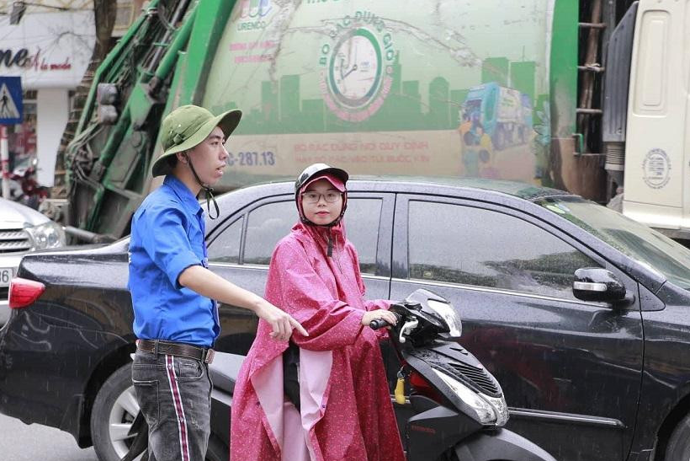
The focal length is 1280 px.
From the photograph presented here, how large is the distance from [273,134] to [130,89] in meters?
1.96

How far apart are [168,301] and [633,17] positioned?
4969 millimetres

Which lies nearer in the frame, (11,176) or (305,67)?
(305,67)

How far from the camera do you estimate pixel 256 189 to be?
6030mm

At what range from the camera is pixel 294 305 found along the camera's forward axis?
4422 mm

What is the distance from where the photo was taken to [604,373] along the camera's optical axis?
209 inches

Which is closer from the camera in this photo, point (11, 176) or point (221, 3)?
point (221, 3)

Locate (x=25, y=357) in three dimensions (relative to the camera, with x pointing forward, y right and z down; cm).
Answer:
(621, -156, 62)

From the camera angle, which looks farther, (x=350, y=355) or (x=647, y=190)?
(x=647, y=190)

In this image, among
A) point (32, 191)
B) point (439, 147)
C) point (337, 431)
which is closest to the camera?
point (337, 431)

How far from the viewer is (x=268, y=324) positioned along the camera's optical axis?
417 centimetres

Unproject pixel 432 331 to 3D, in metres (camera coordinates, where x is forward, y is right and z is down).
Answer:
(4.47, 0.30, 0.35)

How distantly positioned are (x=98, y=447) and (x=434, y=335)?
2.26 meters

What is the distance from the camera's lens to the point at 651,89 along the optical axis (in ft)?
25.4

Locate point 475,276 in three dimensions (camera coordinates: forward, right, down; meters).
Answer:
(5.60, 0.57, 0.20)

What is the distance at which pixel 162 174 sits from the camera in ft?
13.4

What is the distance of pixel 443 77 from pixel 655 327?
409 cm

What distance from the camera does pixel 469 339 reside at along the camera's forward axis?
549 centimetres

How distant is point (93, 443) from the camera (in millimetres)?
6128

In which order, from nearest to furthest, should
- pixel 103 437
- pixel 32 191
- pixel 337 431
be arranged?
pixel 337 431 → pixel 103 437 → pixel 32 191

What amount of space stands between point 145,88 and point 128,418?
212 inches

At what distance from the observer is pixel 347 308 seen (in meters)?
4.39

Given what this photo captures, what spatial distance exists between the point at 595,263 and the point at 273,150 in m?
5.03
